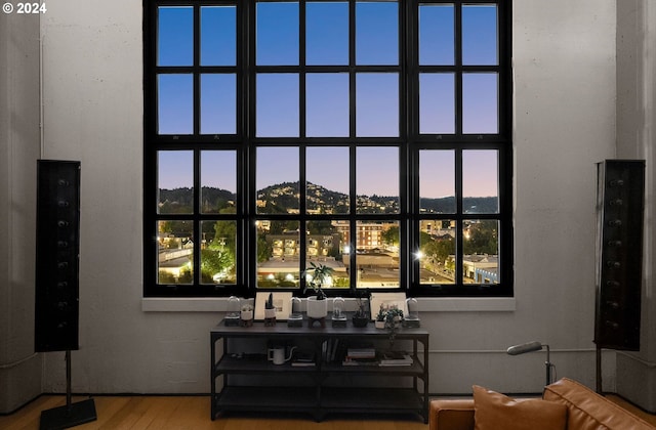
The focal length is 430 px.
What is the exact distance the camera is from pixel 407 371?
3.65 metres

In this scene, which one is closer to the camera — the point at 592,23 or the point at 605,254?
the point at 605,254

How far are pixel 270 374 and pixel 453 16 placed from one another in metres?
3.86

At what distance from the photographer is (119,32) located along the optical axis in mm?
4188

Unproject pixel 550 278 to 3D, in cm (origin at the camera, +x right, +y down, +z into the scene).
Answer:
(217, 62, 419)

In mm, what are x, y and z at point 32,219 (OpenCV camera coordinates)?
(-2752, 43, 4016)

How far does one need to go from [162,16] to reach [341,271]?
316cm

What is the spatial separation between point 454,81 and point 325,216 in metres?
1.89

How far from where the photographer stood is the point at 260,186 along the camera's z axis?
14.4 ft

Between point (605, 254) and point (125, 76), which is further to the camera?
point (125, 76)

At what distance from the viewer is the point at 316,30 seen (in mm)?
4367

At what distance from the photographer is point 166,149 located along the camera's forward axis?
4359mm

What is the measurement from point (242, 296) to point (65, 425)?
1756mm

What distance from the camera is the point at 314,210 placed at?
14.4 ft

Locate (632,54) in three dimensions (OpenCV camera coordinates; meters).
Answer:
(2.83, -1.49, 4.00)

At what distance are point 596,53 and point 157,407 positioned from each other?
17.4ft

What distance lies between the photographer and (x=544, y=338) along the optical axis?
4.17 m

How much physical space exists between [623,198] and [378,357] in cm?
238

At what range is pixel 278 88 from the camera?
438 centimetres

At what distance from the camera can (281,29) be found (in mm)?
4367
